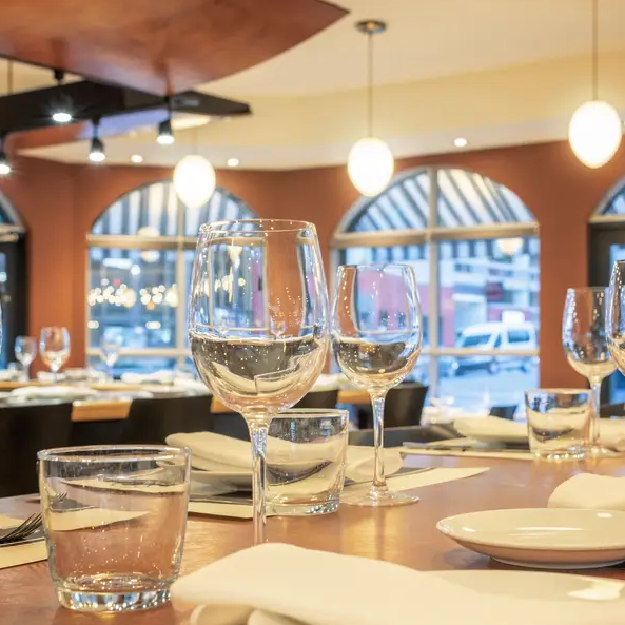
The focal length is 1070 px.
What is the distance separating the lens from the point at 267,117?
9256 millimetres

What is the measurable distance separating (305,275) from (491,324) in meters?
8.92

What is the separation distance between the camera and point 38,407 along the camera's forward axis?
9.99 feet

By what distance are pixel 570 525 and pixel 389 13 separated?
608cm

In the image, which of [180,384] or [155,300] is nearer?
[180,384]

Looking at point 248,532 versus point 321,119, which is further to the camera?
point 321,119

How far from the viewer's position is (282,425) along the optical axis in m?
1.04

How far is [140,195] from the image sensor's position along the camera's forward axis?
412 inches

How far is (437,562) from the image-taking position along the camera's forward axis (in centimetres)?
83

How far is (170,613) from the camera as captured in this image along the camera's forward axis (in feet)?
2.19

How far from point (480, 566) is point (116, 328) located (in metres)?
9.88

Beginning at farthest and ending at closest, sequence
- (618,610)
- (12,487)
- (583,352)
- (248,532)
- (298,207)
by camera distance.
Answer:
1. (298,207)
2. (12,487)
3. (583,352)
4. (248,532)
5. (618,610)

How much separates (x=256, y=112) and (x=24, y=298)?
9.11 feet

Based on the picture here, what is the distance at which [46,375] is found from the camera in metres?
5.54

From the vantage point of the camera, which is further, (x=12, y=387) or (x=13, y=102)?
(x=13, y=102)

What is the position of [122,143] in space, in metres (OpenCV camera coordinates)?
(-1.63, -1.45, 9.26)

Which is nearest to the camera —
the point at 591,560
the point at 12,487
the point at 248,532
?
the point at 591,560

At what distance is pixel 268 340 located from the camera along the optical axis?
75 cm

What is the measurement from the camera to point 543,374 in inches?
351

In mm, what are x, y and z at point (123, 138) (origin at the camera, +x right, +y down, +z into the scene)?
(-1610, -1484, 9186)

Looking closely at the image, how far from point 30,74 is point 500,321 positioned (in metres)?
4.46

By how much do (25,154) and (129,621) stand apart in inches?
374

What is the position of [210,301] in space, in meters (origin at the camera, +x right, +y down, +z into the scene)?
(-0.07, -0.01, 0.75)
